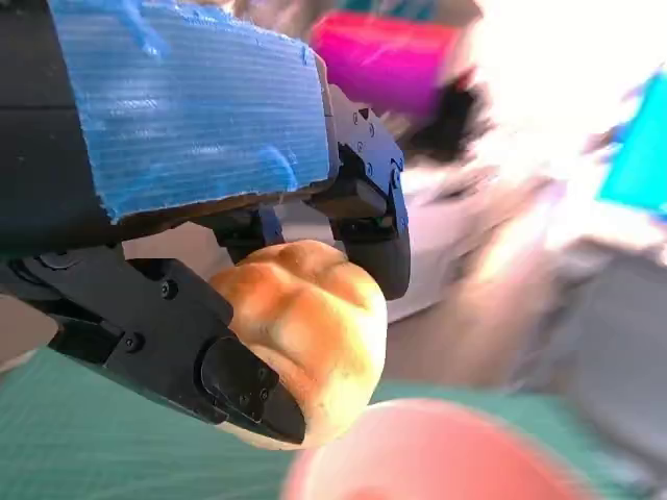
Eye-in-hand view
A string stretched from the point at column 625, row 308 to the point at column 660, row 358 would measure 12.5 cm.
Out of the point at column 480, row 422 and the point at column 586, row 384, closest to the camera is the point at column 480, row 422.
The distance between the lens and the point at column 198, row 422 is 35.3 cm.
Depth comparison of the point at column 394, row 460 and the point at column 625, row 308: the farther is the point at column 625, row 308.
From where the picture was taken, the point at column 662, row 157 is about 100.5 cm away.
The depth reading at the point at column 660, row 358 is 87.4 cm.
